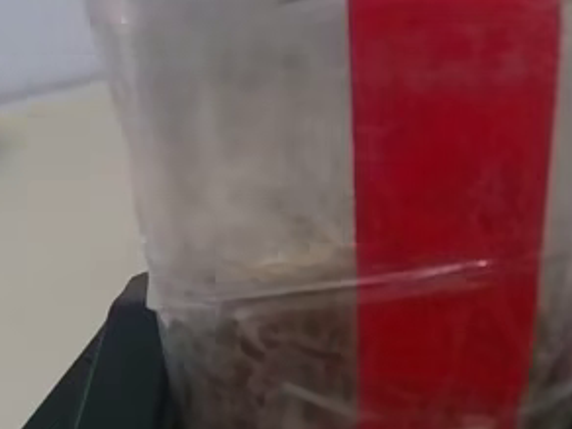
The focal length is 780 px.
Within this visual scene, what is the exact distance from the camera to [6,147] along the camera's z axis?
1.525 ft

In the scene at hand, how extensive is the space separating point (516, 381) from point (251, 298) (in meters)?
0.022

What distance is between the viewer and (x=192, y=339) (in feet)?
0.210

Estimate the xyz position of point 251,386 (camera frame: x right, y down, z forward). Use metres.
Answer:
(-0.003, 0.014, 0.063)

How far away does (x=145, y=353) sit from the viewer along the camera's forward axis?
0.224 feet

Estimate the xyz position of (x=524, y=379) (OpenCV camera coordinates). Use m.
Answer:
(0.019, 0.013, 0.062)

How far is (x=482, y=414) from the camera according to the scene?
6.2cm

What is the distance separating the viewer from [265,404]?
0.062 metres

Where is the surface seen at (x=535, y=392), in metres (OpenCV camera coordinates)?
(0.020, 0.014, 0.063)

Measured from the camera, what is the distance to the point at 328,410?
61 mm

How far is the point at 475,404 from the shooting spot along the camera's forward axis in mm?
61

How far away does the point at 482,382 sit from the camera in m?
0.061

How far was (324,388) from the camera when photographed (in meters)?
0.060
